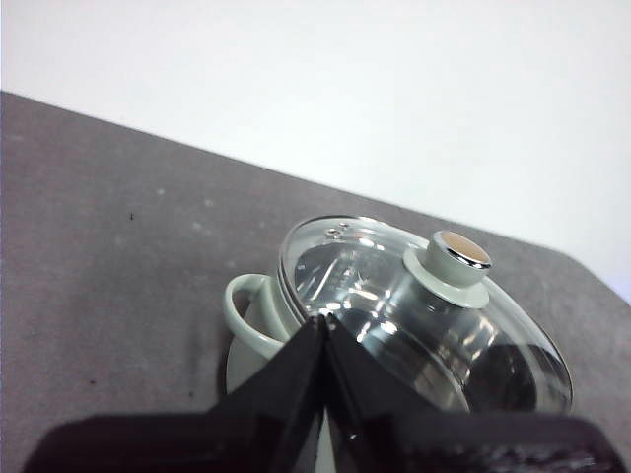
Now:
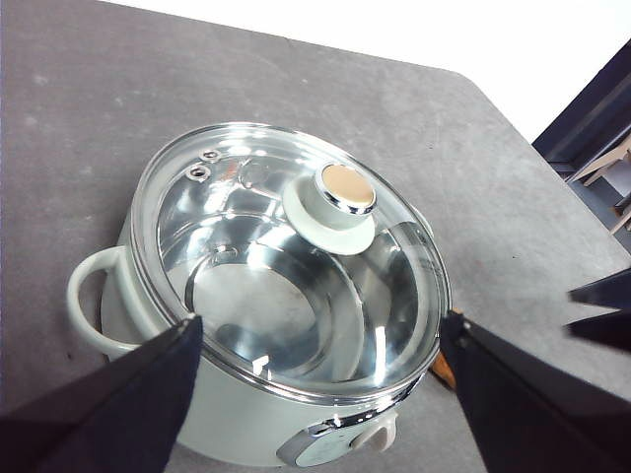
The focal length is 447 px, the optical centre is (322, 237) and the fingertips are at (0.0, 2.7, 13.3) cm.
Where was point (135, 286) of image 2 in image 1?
[276, 305]
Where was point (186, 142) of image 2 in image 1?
[317, 223]
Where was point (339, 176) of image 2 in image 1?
[457, 240]
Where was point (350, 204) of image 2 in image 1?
[468, 259]
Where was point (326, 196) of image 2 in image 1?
[447, 251]
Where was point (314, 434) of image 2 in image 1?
out of view
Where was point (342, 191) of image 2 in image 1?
[461, 249]
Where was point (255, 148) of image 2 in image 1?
[375, 242]
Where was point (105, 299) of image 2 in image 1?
[234, 347]
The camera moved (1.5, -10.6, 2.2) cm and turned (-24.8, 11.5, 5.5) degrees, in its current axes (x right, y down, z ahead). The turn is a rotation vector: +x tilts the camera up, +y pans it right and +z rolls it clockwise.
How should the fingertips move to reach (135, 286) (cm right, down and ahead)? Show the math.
Same point in image 1: (276, 305)
Lens distortion: small
Without the rotation = (276, 305) rotated by (24.8, -11.5, -5.5) degrees = (176, 115)
Parallax in y = 115 - 286 = -171 px
Pixels from centre = 115 - 237 = -122 px
Depth = (focal length * move down - pixels from centre * move ahead) / parallax = (447 * (-10.6) - (-122) * 2.2) / (-171) = (-4738.2 - (-268.4)) / (-171) = -4469.8 / (-171) = 26.1 cm
Right of the camera = (x - centre x) * depth / focal length = (135 - 322) * 26.1 / 447 = -10.9 cm
Down from the camera = (y - centre y) * depth / focal length = (286 - 237) * 26.1 / 447 = 2.9 cm
From the fingertips = (right, down, depth) - fingertips = (-10.9, 2.9, 26.1) - (0.0, 2.7, 13.3) = (-10.9, 0.2, 12.8) cm
Is that point where the fingertips would close? no
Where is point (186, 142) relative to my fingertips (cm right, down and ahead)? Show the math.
Same point in image 1: (317, 223)
Lens distortion: small
Without the rotation = (317, 223) rotated by (24.8, -11.5, -5.5) degrees = (206, 15)
Parallax in y = 15 - 142 = -127 px
Pixels from centre = 15 - 237 = -222 px
Depth = (focal length * move down - pixels from centre * move ahead) / parallax = (447 * (-10.6) - (-222) * 2.2) / (-127) = (-4738.2 - (-488.4)) / (-127) = -4249.8 / (-127) = 33.5 cm
Right of the camera = (x - centre x) * depth / focal length = (186 - 322) * 33.5 / 447 = -10.2 cm
Down from the camera = (y - centre y) * depth / focal length = (142 - 237) * 33.5 / 447 = -7.1 cm
From the fingertips = (right, down, depth) - fingertips = (-10.2, -7.1, 33.5) - (0.0, 2.7, 13.3) = (-10.2, -9.8, 20.2) cm
Is that point where the fingertips would close? no
